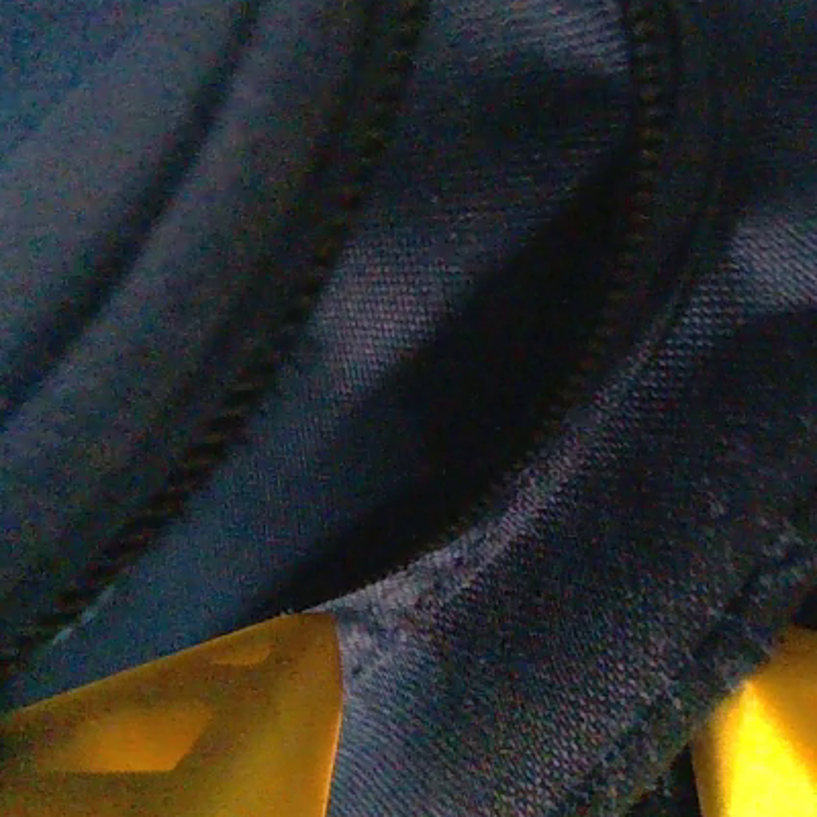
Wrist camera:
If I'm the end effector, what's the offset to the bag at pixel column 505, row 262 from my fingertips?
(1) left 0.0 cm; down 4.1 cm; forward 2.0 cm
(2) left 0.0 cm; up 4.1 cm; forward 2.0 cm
(2) left 0.0 cm; up 4.1 cm; forward 2.0 cm
